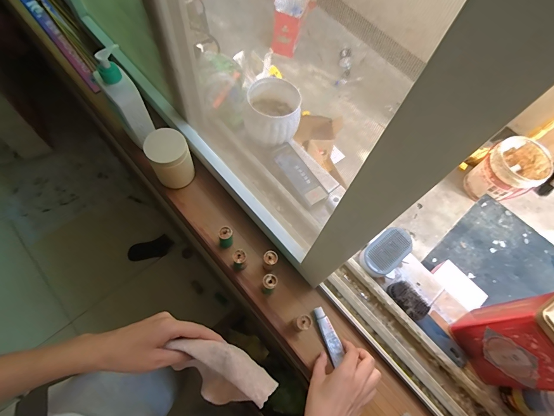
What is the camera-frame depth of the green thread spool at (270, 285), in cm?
50.0
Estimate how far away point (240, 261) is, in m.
0.50
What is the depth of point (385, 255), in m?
0.53
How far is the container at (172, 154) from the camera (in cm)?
54.4
